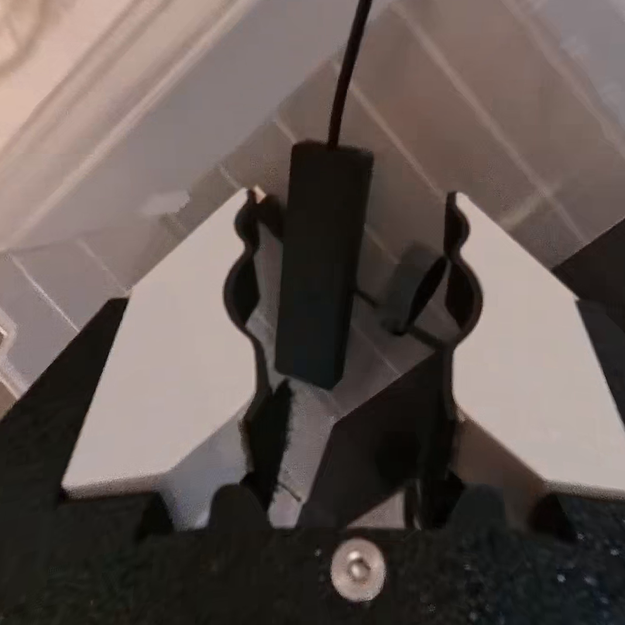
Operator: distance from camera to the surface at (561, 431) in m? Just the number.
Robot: 0.068
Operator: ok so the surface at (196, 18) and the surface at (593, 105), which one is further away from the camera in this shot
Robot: surface at (593, 105)
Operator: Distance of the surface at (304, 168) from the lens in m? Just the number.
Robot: 0.181
